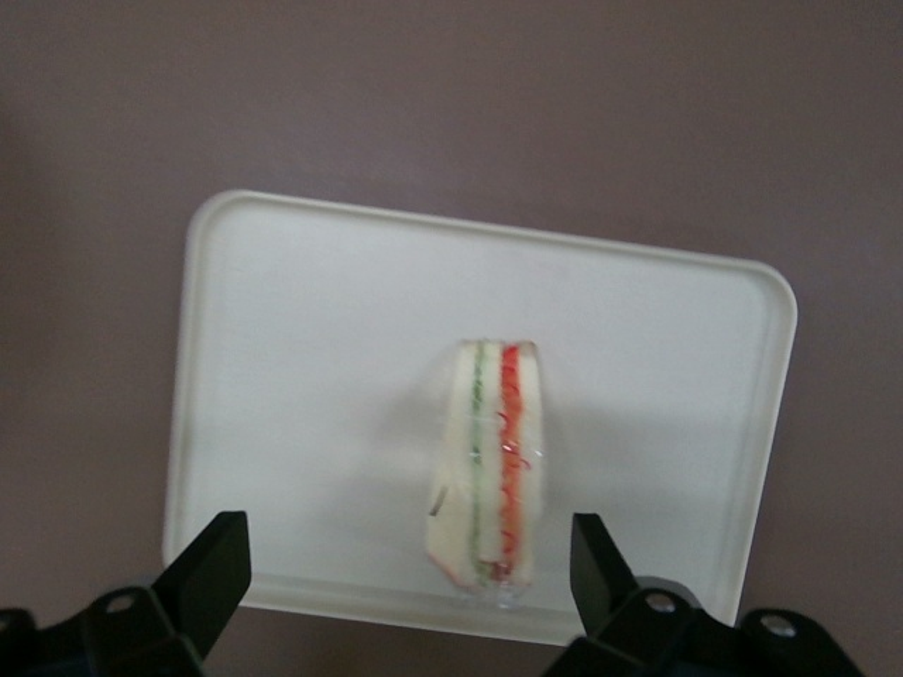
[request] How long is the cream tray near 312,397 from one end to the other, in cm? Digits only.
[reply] 39.0
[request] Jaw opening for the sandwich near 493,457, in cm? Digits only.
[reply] 6.7
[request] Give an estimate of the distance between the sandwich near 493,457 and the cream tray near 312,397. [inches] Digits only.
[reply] 4.9
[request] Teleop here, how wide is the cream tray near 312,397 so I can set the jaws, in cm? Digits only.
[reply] 27.3
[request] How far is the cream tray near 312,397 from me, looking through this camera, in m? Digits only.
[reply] 0.354
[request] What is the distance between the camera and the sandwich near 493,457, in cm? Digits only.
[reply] 31.1
